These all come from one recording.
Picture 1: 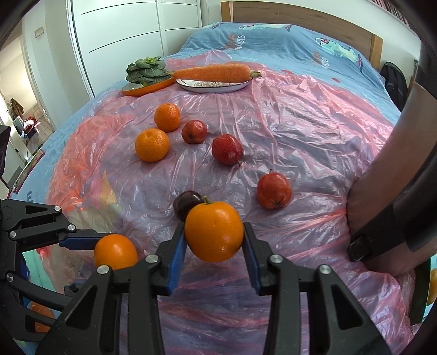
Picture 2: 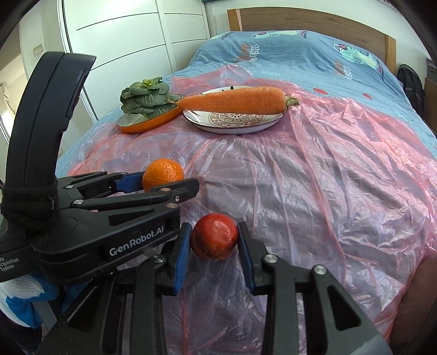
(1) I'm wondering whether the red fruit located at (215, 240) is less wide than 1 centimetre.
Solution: No.
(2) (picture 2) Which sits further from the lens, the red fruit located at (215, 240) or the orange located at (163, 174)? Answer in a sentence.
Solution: Given the orange located at (163, 174) and the red fruit located at (215, 240), the farther one from the lens is the orange.
